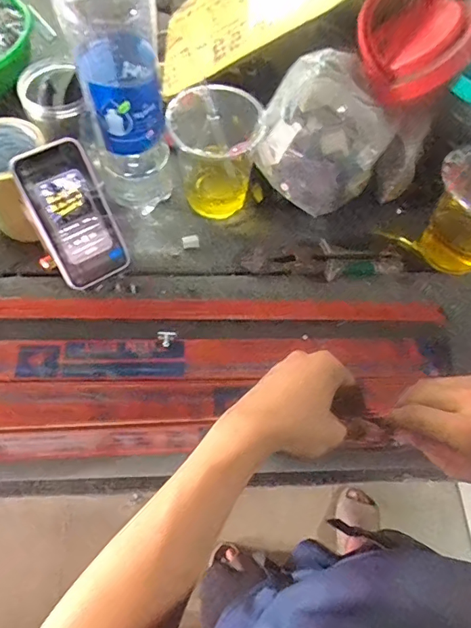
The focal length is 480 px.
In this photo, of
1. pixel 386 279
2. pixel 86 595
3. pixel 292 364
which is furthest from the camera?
pixel 386 279

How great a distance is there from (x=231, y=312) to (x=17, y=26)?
0.51m

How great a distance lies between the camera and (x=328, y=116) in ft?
1.79

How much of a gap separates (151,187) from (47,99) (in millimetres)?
161

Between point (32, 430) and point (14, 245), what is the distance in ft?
0.89

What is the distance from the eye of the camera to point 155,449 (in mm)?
444

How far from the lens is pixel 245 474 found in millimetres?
353

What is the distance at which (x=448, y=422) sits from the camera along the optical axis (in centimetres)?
38.5

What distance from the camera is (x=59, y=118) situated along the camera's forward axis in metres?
0.55

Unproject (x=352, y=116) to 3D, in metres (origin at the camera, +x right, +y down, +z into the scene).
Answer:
(0.134, -0.226, 0.542)

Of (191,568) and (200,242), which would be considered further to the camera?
(200,242)

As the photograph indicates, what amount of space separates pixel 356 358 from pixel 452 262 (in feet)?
0.68

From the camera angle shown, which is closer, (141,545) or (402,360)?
(141,545)

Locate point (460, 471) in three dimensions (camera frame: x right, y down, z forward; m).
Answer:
(0.196, 0.137, 0.415)

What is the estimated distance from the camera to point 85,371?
1.736 feet

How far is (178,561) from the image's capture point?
31.1 centimetres

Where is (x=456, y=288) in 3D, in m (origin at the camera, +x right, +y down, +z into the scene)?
(0.292, -0.033, 0.628)

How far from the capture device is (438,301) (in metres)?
0.62

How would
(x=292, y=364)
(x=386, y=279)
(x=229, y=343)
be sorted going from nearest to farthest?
(x=292, y=364)
(x=229, y=343)
(x=386, y=279)

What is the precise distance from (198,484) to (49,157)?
390mm

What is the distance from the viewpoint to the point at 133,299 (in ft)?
1.89

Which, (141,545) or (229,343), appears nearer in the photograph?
(141,545)

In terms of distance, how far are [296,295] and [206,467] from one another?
307mm
